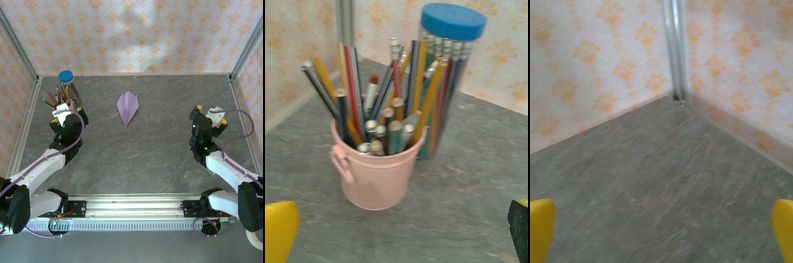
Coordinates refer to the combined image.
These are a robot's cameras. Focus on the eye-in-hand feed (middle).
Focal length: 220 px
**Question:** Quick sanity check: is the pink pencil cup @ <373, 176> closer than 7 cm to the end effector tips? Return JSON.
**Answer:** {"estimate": false}

